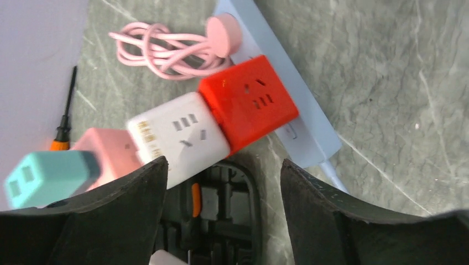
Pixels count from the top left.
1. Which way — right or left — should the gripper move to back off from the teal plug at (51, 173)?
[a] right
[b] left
a
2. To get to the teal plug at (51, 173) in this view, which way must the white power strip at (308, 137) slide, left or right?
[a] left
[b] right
a
